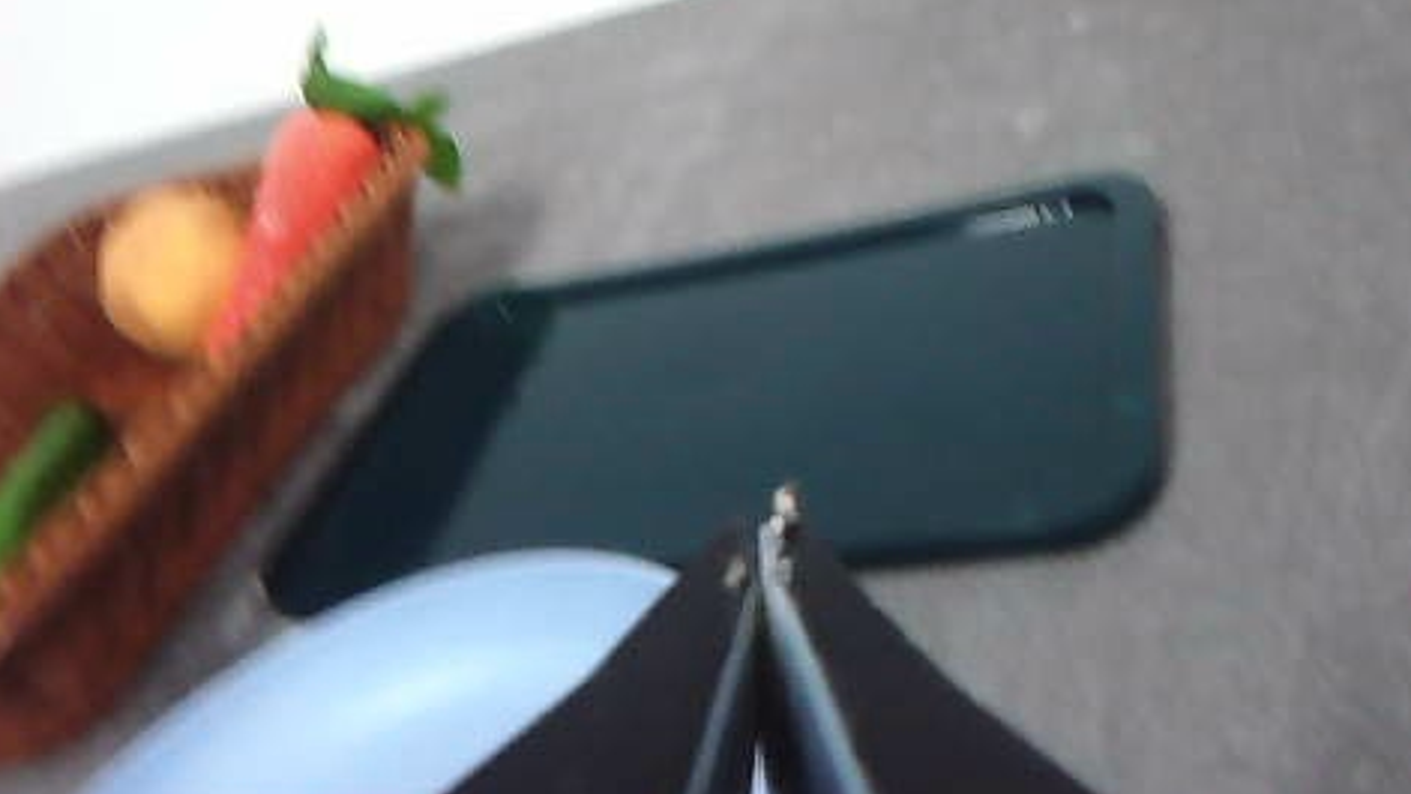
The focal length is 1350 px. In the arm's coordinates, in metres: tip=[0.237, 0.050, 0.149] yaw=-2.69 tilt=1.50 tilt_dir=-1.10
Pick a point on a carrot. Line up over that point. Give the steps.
Carrot: pixel (322, 157)
Spot straight below the gripper: below the picture
Offset right in the picture ≈ -0.187 m
Offset up in the picture ≈ 0.387 m
Picture right, in the arm's axes = (cos(yaw), sin(yaw)) = (cos(-2.69), sin(-2.69)) = (-0.900, -0.436)
Picture up, in the arm's axes = (-sin(yaw), cos(yaw)) = (0.436, -0.900)
Move = offset right × picture right + offset up × picture up = -0.187 × (-0.900, -0.436) + 0.387 × (0.436, -0.900) = (0.337, -0.267) m
Target = tip + move = (0.237, 0.050) + (0.337, -0.267) = (0.574, -0.217) m
Length of the move = √(0.337² + (-0.267)²) = 0.430 m
Lined up already (within 0.02 m)? 0.430 ≥ 0.02, so no
